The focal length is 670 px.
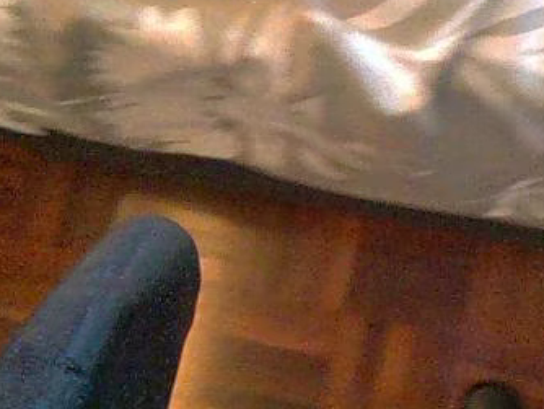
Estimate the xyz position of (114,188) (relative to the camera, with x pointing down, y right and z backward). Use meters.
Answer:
(-0.017, -0.169, -0.746)

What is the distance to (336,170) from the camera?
407mm

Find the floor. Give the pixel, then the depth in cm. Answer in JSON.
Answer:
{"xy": [313, 356], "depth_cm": 68.4}

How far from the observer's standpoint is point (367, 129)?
1.106ft

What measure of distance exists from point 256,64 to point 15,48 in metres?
0.131

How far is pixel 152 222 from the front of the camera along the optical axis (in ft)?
0.323

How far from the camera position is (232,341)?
0.705 m

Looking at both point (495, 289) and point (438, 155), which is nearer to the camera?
point (438, 155)

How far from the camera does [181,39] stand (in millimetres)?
327

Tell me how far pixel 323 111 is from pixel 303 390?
1.395ft

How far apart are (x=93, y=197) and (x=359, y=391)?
0.355 metres

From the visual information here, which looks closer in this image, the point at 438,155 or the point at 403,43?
the point at 403,43

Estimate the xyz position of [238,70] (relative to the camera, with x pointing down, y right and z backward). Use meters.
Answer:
(-0.065, -0.016, -0.329)

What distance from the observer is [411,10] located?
0.955 feet

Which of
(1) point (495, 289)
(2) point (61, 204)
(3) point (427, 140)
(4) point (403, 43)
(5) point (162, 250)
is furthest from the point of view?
(2) point (61, 204)

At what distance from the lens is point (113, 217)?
743 millimetres

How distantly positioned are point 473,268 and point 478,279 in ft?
0.043

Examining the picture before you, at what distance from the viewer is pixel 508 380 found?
65.5 cm
